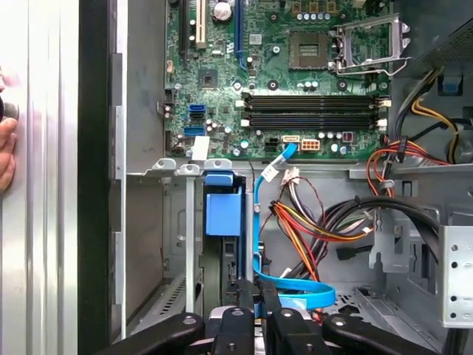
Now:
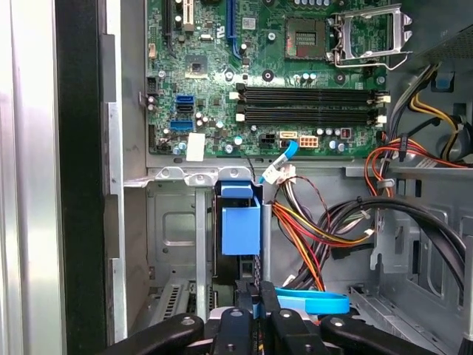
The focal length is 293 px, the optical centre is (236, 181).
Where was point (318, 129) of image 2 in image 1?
[319, 133]
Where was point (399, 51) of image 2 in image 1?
[398, 57]
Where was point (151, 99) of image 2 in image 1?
[167, 108]
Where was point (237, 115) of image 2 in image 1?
[242, 121]
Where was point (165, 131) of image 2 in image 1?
[179, 136]
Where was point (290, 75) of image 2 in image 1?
[293, 84]
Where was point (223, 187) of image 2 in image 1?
[207, 175]
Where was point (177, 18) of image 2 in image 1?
[191, 37]
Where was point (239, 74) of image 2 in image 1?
[246, 84]
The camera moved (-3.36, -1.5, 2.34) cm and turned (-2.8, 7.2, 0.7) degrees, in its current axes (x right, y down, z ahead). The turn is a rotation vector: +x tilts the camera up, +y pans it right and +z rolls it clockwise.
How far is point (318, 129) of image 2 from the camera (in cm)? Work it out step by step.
In image 1: (319, 133)
Lens distortion: small
With the camera's turn undone = (319, 133) rotated by (2.8, -7.2, -0.7) degrees = (280, 119)
Shift in x = 280 - 318 = -38 px
Pixels from centre = 280 - 236 = 44 px
Depth = (focal length · move right - pixels from centre · move ahead) / shift = (293 · (-3.36) - 44 · 2.34) / (-38) = (-984.48 - 102.96) / (-38) = -1087.44 / (-38) = 28.6 cm
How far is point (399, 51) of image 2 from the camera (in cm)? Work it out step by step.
In image 1: (398, 57)
Lens distortion: small
With the camera's turn undone = (398, 57) rotated by (2.8, -7.2, -0.7) degrees = (354, 46)
Shift in x = 354 - 399 = -45 px
Pixels from centre = 354 - 236 = 118 px
Depth = (focal length · move right - pixels from centre · move ahead) / shift = (293 · (-3.36) - 118 · 2.34) / (-45) = (-984.48 - 276.12) / (-45) = -1260.6 / (-45) = 28.0 cm
